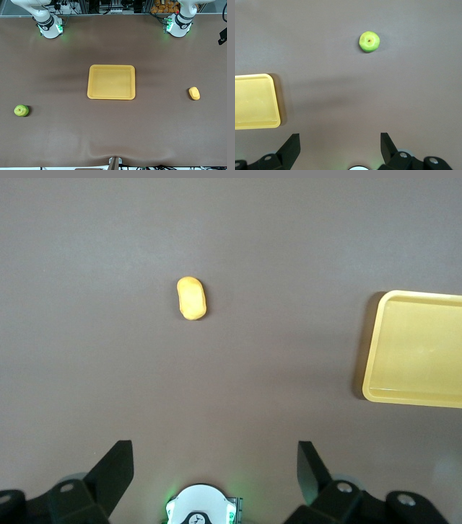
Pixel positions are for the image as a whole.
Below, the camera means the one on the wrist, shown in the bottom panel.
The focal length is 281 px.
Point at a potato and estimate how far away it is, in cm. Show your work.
Location: (191, 297)
Opposite edges: (189, 276), (194, 320)
Apparent size = √((194 − 189)² + (320 − 276)²) = 44 px
Physical size ≈ 9.5 cm
Distance = focal length × physical size / apparent size = 281 × 9.5 / 44 = 60.7 cm
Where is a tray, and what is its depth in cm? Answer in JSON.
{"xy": [419, 347], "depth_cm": 66.1}
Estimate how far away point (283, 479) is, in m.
0.739
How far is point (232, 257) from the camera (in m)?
0.620
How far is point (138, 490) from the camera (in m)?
0.754
